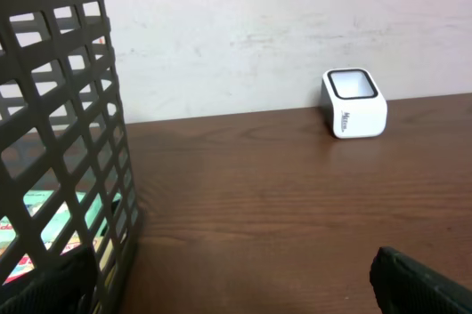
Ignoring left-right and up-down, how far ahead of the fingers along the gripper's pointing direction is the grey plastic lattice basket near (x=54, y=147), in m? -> 0.072 meters.
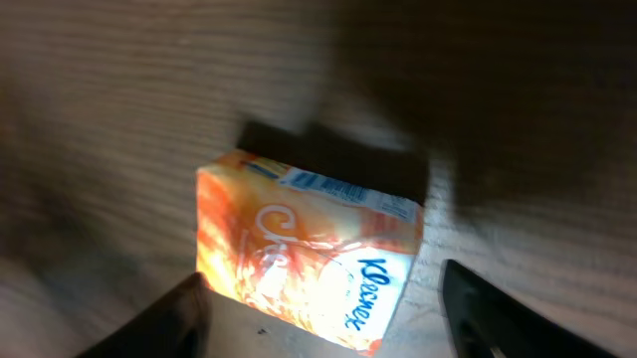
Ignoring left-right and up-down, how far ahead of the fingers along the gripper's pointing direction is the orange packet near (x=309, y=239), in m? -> 0.009 meters.
